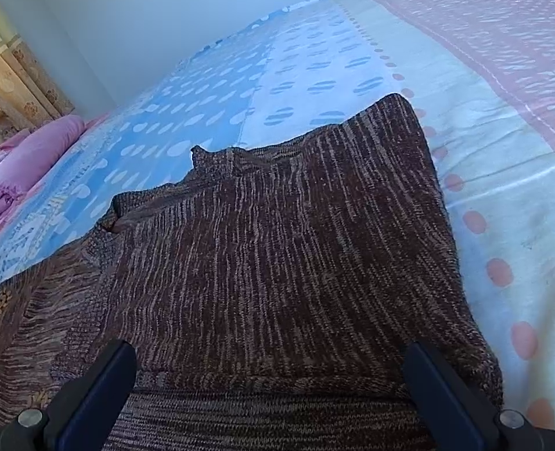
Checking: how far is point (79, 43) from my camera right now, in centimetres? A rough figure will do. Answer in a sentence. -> Point (79, 43) sits 196 centimetres from the camera.
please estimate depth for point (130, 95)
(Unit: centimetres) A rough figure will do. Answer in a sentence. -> The depth of point (130, 95) is 223 centimetres.
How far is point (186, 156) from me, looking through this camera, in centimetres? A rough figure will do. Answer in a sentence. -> The estimated depth of point (186, 156) from the camera is 37 centimetres.
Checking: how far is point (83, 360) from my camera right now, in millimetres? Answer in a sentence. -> The estimated depth of point (83, 360) from the camera is 183 millimetres.
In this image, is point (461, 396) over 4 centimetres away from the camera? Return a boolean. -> True
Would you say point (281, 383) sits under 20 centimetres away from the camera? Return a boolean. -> True
